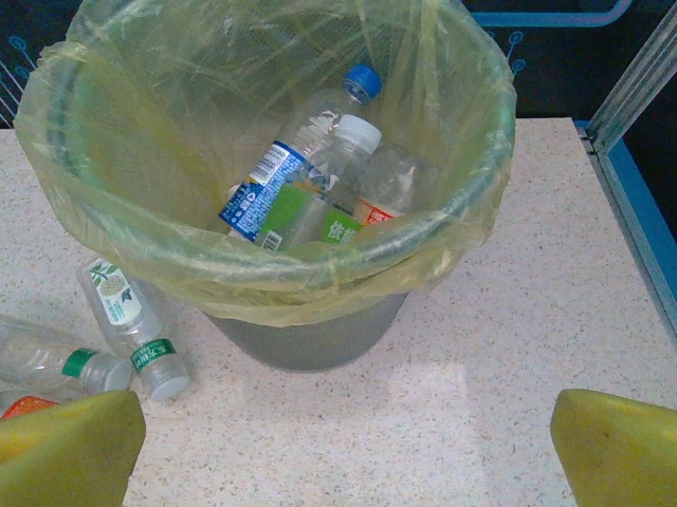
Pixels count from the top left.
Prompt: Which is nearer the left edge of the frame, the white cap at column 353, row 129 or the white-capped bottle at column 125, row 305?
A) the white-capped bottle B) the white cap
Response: A) the white-capped bottle

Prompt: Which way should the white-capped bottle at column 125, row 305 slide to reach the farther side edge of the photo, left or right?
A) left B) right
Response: B) right

